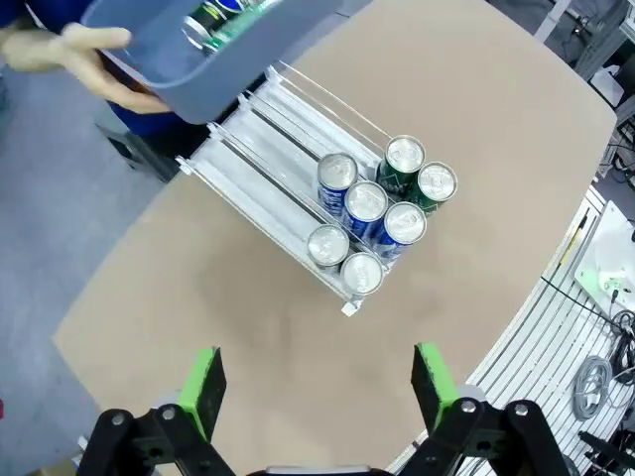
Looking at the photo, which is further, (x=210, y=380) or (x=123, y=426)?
(x=210, y=380)

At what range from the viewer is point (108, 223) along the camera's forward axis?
1512mm

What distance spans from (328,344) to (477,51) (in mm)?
644

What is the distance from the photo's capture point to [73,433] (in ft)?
4.267

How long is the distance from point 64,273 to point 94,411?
693 mm

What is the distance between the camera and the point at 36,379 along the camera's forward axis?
1.349m

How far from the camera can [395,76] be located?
60.9cm

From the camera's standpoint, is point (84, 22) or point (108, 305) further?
point (108, 305)

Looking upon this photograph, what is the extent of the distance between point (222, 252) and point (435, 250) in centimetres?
34.3

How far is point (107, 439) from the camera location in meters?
0.075

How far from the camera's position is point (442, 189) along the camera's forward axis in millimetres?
427

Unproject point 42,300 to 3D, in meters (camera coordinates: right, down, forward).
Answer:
(-1.428, 0.312, 1.434)

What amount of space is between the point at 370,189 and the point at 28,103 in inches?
99.62

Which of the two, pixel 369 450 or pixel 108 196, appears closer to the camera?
pixel 369 450

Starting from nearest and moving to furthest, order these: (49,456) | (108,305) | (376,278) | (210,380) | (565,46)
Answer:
1. (210,380)
2. (376,278)
3. (108,305)
4. (49,456)
5. (565,46)

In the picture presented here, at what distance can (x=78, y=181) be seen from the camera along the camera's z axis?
1562 millimetres

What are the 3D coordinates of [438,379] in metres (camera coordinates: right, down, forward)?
(0.043, 0.050, 0.118)

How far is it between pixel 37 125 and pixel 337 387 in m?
2.319

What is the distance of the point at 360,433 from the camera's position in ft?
1.675

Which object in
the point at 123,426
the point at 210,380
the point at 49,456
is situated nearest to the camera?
the point at 123,426

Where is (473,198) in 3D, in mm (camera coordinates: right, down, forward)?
(263, -71, 567)

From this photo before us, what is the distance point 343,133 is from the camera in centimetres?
58.7

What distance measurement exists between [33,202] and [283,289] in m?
1.864
